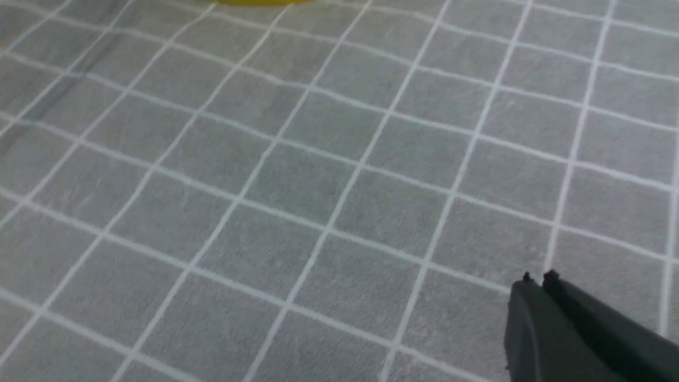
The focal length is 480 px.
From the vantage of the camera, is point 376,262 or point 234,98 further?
point 234,98

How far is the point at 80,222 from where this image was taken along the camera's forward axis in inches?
9.14

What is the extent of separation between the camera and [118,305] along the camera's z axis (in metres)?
0.208

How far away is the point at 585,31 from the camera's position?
29.9 centimetres

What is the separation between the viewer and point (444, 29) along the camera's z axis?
0.304 m

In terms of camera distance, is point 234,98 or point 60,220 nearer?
point 60,220

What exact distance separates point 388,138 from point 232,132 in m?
0.084

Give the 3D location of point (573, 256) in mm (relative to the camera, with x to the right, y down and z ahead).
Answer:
(99, 25, 214)

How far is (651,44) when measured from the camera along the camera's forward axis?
0.953ft

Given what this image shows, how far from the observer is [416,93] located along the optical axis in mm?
273

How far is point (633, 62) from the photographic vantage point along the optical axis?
282 mm

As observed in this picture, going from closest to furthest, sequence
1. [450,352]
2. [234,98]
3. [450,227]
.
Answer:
[450,352] → [450,227] → [234,98]

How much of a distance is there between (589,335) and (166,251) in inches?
7.31

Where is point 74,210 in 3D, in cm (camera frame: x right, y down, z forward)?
(-13.4, 0.5, 23.6)

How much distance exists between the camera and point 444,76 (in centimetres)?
28.0

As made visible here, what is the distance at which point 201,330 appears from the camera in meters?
0.200

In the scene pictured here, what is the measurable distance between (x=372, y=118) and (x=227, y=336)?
0.135m

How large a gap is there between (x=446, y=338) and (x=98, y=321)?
0.145 m

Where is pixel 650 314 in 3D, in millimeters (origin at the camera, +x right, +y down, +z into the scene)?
(124, 47, 199)

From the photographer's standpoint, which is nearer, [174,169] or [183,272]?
[183,272]

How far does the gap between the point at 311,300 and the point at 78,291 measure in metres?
0.103

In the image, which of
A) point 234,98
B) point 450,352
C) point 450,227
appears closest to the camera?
point 450,352

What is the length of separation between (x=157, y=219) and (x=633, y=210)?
0.738 feet
